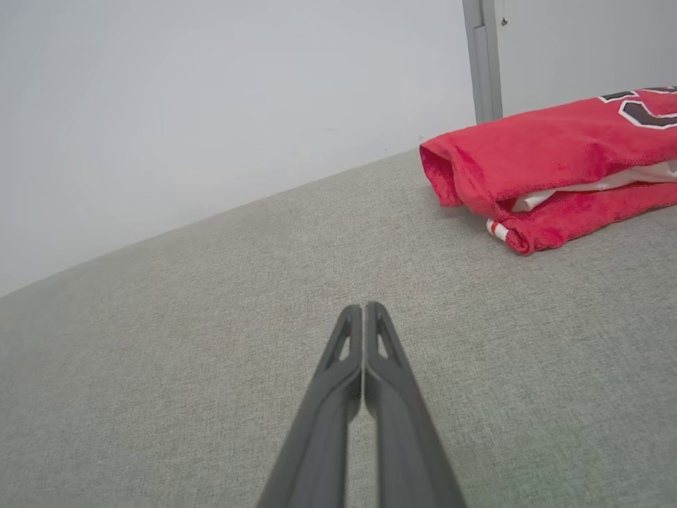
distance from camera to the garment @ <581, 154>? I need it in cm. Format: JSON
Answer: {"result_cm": 23}
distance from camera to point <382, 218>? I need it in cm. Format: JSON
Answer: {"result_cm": 32}
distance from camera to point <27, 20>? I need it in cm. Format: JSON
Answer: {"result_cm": 50}
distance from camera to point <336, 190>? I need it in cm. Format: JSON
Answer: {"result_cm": 42}
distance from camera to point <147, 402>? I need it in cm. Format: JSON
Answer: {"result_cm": 25}
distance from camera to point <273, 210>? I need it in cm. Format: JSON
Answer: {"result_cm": 42}
